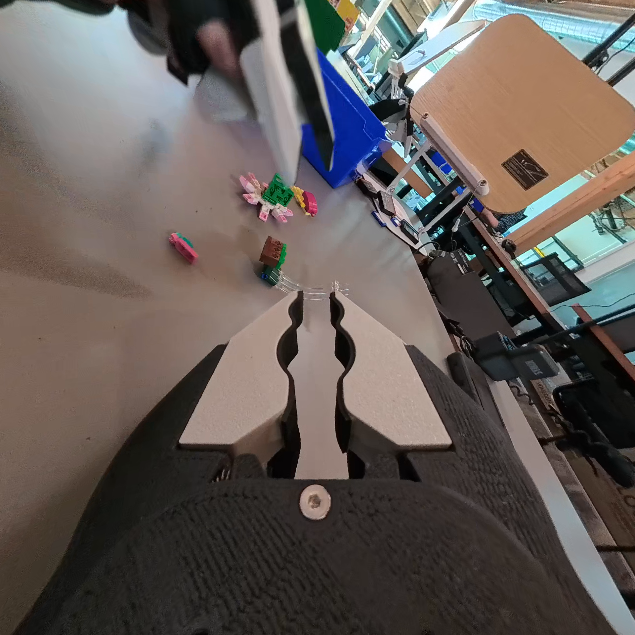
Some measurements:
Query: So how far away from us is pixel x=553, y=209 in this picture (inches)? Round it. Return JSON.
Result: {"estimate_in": 92}
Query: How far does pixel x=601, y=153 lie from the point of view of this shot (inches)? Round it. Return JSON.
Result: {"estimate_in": 17}
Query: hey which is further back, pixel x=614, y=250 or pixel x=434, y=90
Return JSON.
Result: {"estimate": "pixel x=614, y=250"}
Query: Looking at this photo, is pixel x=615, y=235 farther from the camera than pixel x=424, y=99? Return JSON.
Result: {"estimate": true}
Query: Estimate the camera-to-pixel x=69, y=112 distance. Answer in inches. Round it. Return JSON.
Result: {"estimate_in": 7}
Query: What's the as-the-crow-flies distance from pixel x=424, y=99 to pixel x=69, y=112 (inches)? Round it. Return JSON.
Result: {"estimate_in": 25}
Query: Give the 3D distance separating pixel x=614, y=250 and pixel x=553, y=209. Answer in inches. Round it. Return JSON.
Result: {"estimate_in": 54}
